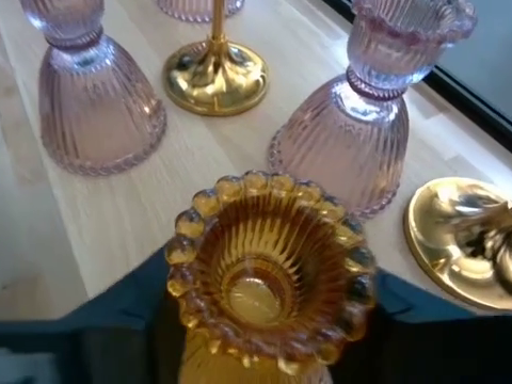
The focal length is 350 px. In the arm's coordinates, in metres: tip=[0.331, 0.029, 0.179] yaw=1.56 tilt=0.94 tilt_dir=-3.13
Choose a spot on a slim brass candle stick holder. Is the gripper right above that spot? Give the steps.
Slim brass candle stick holder: pixel (480, 240)
Going straight down, the gripper lands at: (253, 249)
Gap right in the image ≈ 0.100 m
Gap up in the image ≈ 0.019 m
Image right, in the arm's axes = (cos(yaw), sin(yaw)) = (cos(1.56), sin(1.56)) = (0.011, 1.000)
Image up, in the arm's axes = (-sin(yaw), cos(yaw)) = (-1.000, 0.011)
Move = gap right × image right + gap up × image up = 0.100 × (0.011, 1.000) + 0.019 × (-1.000, 0.011) = (-0.018, 0.100) m
Target = tip + move = (0.331, 0.029) + (-0.018, 0.100) = (0.313, 0.129) m
Distance to move = √((-0.018)² + 0.100²) = 0.102 m
Lined up (within 0.02 m)? 0.102 ≥ 0.02, so no
